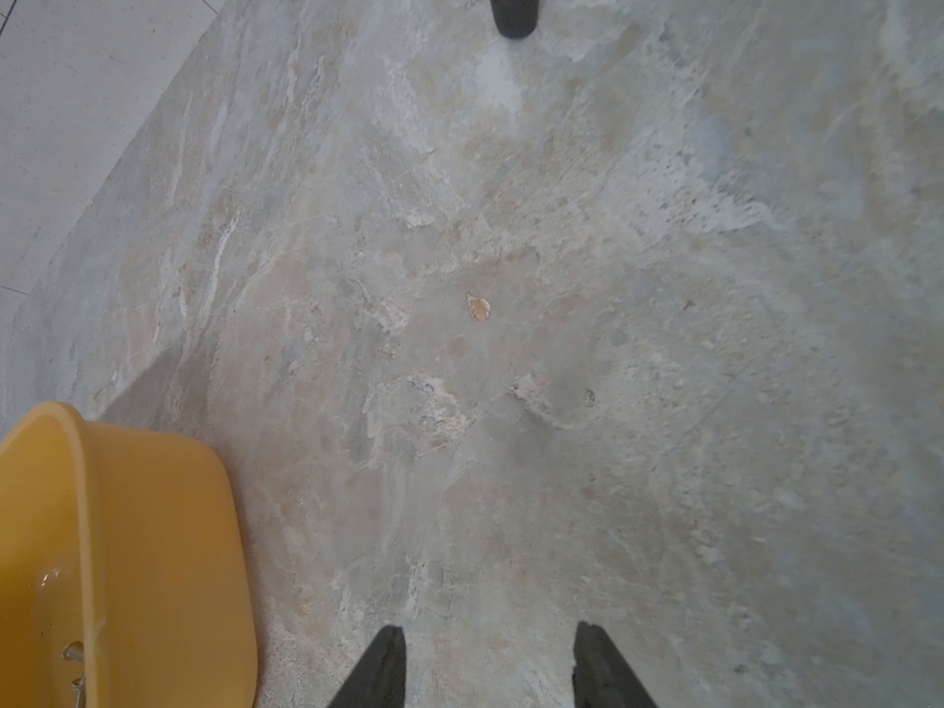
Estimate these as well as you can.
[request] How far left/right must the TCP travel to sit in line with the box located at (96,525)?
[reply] About 13.9 cm left, I think.
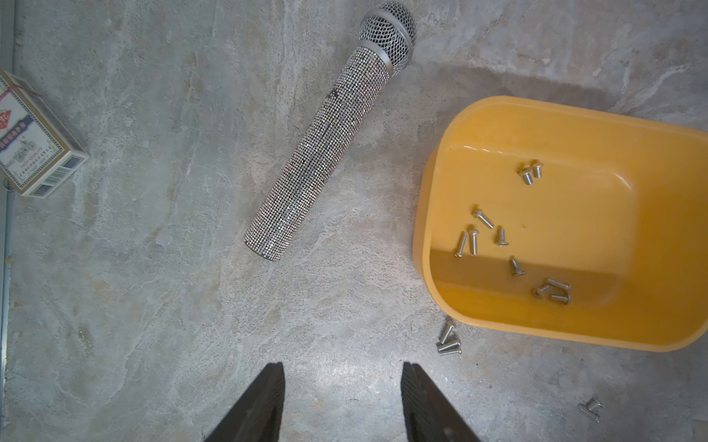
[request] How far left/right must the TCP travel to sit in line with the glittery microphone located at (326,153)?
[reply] About 1.7 cm left, I think.
